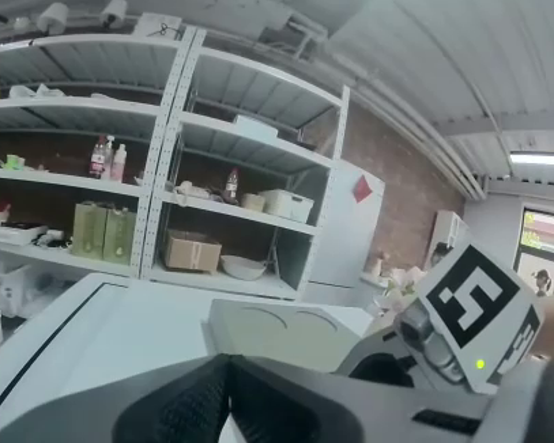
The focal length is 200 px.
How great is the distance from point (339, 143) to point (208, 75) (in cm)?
93.1

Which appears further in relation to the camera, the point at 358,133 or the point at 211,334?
the point at 358,133

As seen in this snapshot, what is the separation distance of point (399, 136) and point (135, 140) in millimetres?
2953

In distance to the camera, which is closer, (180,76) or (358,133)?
(180,76)

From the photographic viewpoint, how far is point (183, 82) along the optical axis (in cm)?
92.2

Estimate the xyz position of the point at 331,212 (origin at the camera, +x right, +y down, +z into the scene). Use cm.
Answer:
(35.9, -6.2, 140.0)

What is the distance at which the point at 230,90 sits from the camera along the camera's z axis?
4.479 feet

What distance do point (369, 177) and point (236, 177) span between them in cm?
95.5

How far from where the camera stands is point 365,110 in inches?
90.89

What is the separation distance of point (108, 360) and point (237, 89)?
1.618 m

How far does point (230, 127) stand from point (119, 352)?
42.85 inches

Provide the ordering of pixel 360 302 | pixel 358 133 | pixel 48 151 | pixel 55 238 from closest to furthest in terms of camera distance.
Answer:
pixel 55 238
pixel 48 151
pixel 360 302
pixel 358 133

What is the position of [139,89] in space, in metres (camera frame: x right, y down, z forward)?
(-0.985, -1.101, 1.273)

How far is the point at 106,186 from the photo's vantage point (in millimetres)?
787

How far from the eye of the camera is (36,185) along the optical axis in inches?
37.78

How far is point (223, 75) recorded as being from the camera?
1.185m

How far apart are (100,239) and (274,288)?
3.454 feet

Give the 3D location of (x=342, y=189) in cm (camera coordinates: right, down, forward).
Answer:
(43.8, -21.7, 142.2)

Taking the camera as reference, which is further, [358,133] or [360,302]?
[358,133]

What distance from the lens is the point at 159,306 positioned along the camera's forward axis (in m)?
0.315

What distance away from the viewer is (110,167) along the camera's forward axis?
34.09 inches

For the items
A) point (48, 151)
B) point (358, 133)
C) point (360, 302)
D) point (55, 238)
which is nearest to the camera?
point (55, 238)

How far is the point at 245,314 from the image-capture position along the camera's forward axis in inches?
11.61
